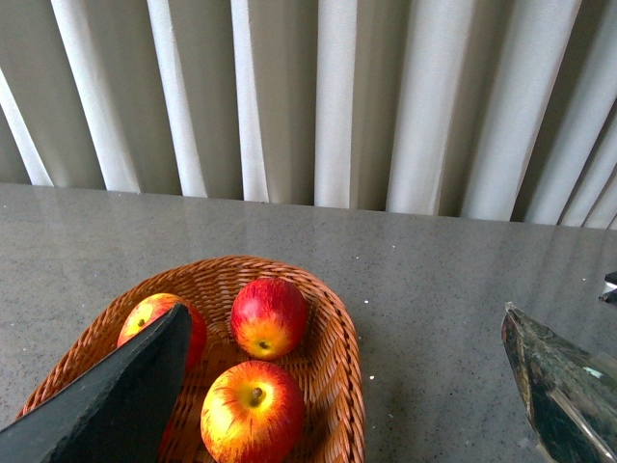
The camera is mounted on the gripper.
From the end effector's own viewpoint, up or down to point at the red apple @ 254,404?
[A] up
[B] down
[B] down
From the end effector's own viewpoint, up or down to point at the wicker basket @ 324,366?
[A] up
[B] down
[B] down
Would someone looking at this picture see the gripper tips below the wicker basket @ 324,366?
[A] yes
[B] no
[B] no
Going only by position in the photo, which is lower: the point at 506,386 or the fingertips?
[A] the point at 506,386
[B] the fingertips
[A] the point at 506,386
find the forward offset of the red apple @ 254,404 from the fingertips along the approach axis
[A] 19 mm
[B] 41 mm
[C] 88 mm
[C] 88 mm
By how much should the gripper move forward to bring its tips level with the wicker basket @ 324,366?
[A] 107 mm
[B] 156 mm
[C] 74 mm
[B] 156 mm
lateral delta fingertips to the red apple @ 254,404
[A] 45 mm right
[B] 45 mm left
[B] 45 mm left
